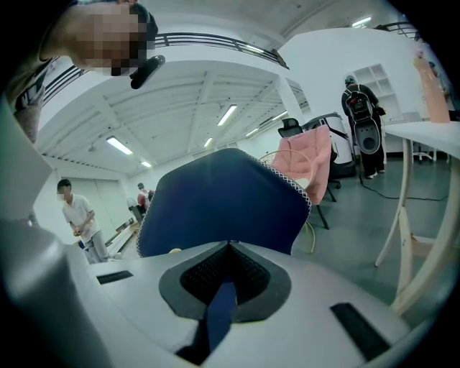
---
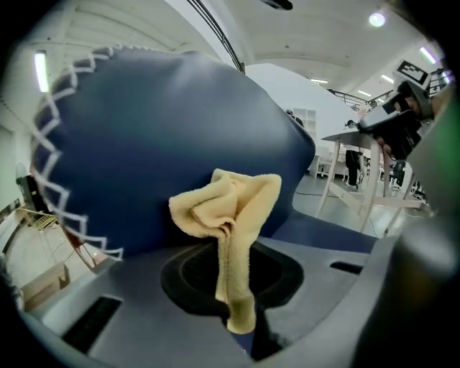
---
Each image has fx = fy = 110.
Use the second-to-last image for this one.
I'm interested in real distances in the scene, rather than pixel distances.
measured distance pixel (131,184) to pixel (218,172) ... 5.9m
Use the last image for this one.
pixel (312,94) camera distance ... 2.3m
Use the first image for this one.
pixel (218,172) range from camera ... 0.3m
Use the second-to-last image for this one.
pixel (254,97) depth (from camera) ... 2.9m
